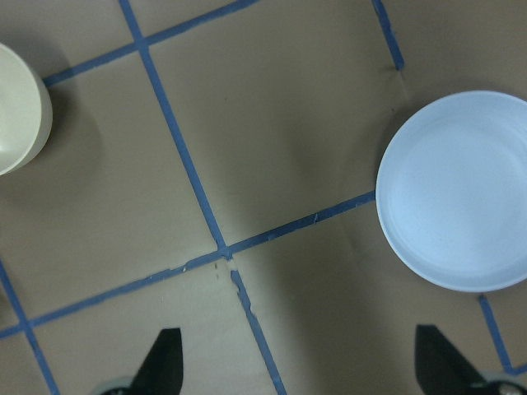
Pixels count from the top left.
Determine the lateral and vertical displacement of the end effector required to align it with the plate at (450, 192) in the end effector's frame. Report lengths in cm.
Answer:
right by 18cm, then up by 4cm
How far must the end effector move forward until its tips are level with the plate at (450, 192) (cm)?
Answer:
25cm
